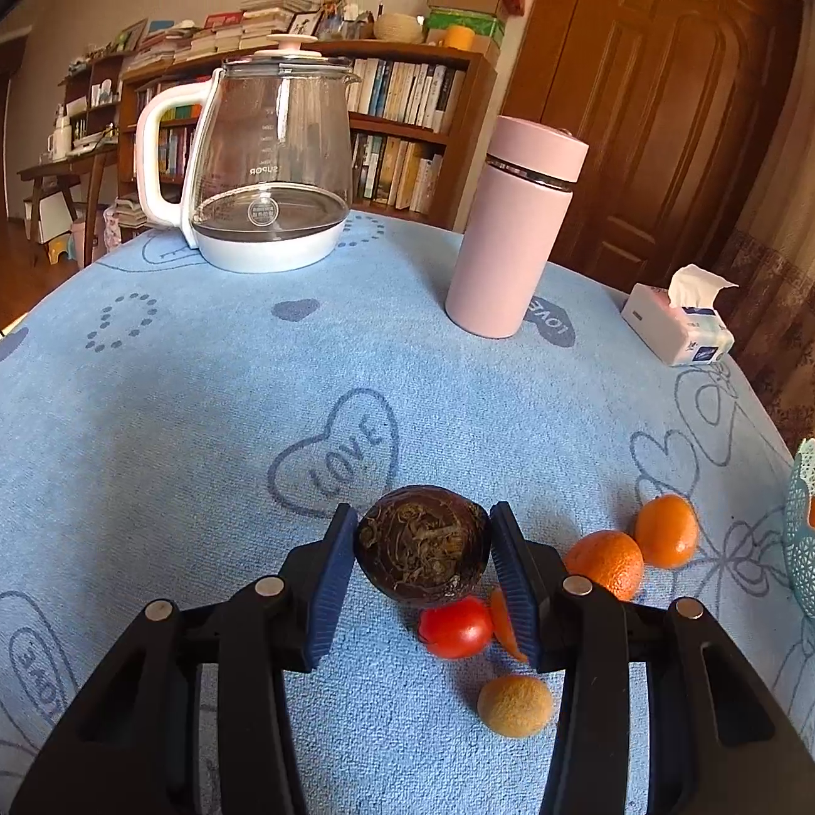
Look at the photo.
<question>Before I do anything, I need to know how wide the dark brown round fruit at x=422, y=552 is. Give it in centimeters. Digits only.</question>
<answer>4.0</answer>
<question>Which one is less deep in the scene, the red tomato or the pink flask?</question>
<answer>red tomato</answer>
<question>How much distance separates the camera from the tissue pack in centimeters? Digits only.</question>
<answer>31.7</answer>
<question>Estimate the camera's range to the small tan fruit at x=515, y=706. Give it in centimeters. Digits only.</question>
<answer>10.2</answer>
